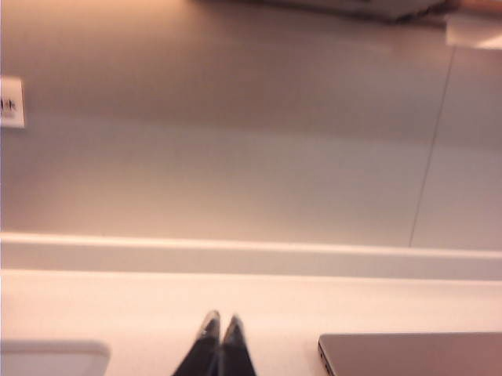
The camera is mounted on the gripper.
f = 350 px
[request] lateral offset of the silver laptop @ <412, 354> from the end effector's fingertips.
[reply] Should be 177 mm right.
[request] Ignoring left-right and up-down, how far ahead of the fingers along the approach axis is the silver laptop @ <412, 354>?
[reply] That'd be 193 mm.
[request] In the wrist camera's image, what's the vertical gap between the silver laptop @ <412, 354> and the gripper's pointing direction?
[reply] The silver laptop @ <412, 354> is 271 mm down.
